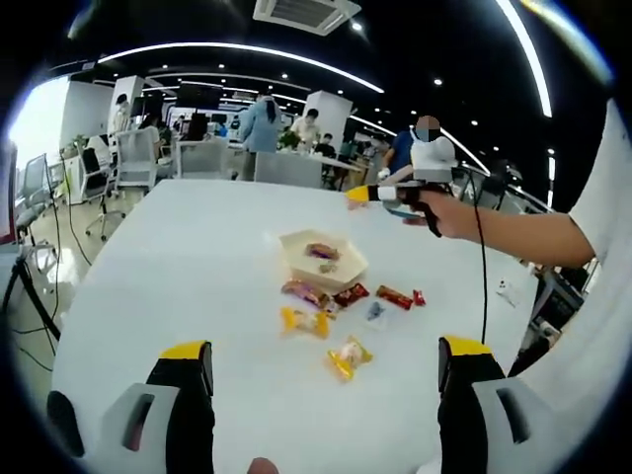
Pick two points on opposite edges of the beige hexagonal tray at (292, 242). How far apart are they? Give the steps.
Real size: about 19.6 cm
Edges: (282, 246), (362, 271)
Size in the image = sqrt((362 - 282)^2 + (271 - 246)^2) = 84 px
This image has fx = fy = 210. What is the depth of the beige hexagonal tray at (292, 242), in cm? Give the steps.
Distance from the camera = focal length * real size / size in the image = 210 * 19.6 / 84 = 49.0 cm
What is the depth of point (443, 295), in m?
0.495
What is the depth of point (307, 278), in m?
0.403
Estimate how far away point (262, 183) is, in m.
1.020
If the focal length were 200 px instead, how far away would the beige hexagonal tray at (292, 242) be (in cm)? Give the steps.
Distance from the camera = focal length * real size / size in the image = 200 * 19.6 / 84 = 46.7 cm
